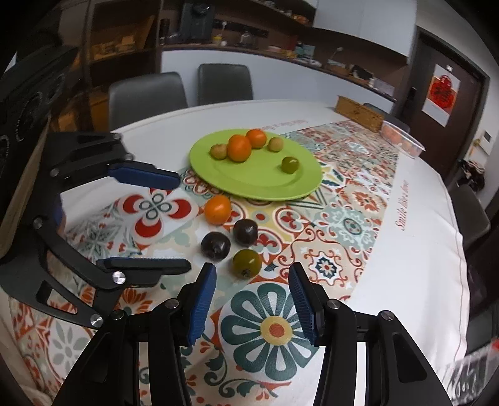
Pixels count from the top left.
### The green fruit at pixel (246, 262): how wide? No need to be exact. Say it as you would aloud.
three centimetres

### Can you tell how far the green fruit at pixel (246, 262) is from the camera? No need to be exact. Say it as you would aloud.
seventeen centimetres

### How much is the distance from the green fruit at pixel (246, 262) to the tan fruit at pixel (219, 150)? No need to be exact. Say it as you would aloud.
twenty centimetres

